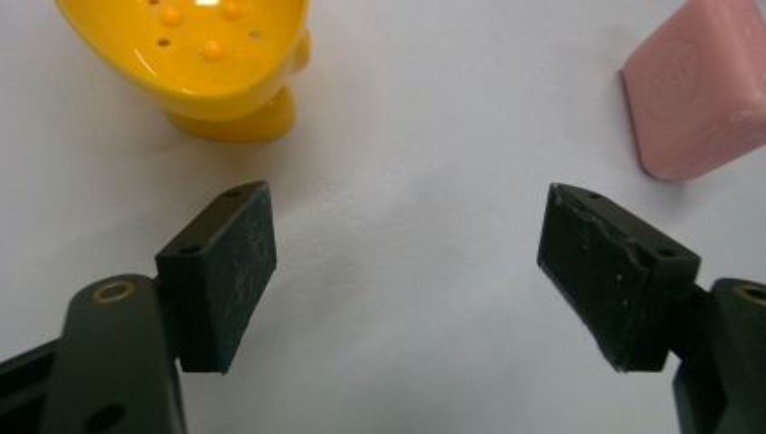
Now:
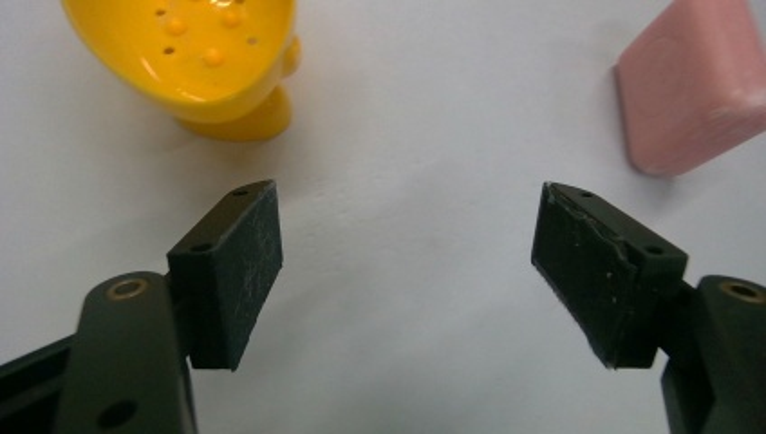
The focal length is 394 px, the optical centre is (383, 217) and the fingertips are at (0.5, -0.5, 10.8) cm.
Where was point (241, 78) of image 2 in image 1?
[242, 74]
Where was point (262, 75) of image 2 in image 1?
[276, 67]
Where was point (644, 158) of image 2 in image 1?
[656, 162]
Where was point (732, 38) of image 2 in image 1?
[749, 41]
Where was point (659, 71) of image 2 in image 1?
[672, 74]
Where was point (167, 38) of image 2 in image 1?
[161, 29]
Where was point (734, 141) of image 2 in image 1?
[753, 145]
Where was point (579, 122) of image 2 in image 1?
[588, 126]
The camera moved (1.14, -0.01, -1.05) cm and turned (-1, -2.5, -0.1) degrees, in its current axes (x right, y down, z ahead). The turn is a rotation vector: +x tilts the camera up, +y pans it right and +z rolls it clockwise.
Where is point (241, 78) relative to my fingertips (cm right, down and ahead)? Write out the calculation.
In image 1: (242, 74)
Lens distortion: small
Without the rotation = (242, 74) rotated by (1, 2.5, 0.1) degrees = (261, 68)
Disparity in x = 261 - 241 = 20 px
Pixels from centre = 261 - 383 = -122 px
Depth = (focal length × move right - pixels from centre × move ahead) / disparity = (394 × 1.14 - (-122) × (-1.05)) / 20 = (449.16 - 128.1) / 20 = 321.06 / 20 = 16.1 cm
Right of the camera = (x - centre x) × depth / focal length = (241 - 383) × 16.1 / 394 = -5.8 cm
Down from the camera = (y - centre y) × depth / focal length = (78 - 217) × 16.1 / 394 = -5.7 cm
Offset = (right, down, depth) - fingertips = (-5.8, -5.7, 16.1) - (0.5, -0.5, 10.8) = (-6.3, -5.2, 5.3) cm
If I closed now, would that point be between the fingertips? no
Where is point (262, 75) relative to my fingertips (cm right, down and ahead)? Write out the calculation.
In image 1: (276, 67)
Lens distortion: small
Without the rotation = (276, 67) rotated by (1, 2.5, 0.1) degrees = (294, 61)
Disparity in x = 294 - 262 = 32 px
Pixels from centre = 294 - 383 = -89 px
Depth = (focal length × move right - pixels from centre × move ahead) / disparity = (394 × 1.14 - (-89) × (-1.05)) / 32 = (449.16 - 93.45) / 32 = 355.71 / 32 = 11.1 cm
Right of the camera = (x - centre x) × depth / focal length = (262 - 383) × 11.1 / 394 = -3.4 cm
Down from the camera = (y - centre y) × depth / focal length = (75 - 217) × 11.1 / 394 = -4.0 cm
Offset = (right, down, depth) - fingertips = (-3.4, -4.0, 11.1) - (0.5, -0.5, 10.8) = (-3.9, -3.5, 0.3) cm
If I closed now, would that point be between the fingertips? no
